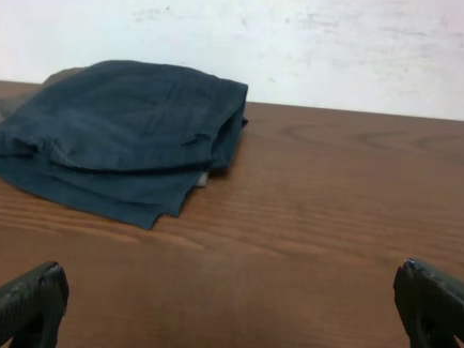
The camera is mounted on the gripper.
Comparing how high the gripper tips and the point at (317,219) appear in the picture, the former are lower.
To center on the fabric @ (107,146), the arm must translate left.
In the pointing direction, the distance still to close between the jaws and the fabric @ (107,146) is 10.9 in.
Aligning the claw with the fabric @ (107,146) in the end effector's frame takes 5.4 in to the left and 3.4 in down.
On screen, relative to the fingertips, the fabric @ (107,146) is higher.
